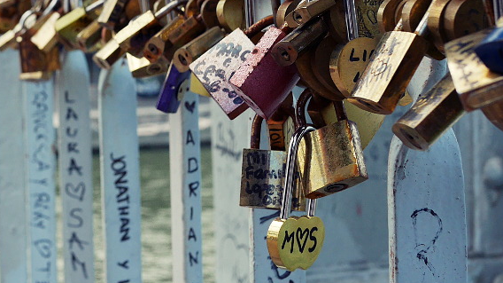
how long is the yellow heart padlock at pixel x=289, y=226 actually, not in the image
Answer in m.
0.087
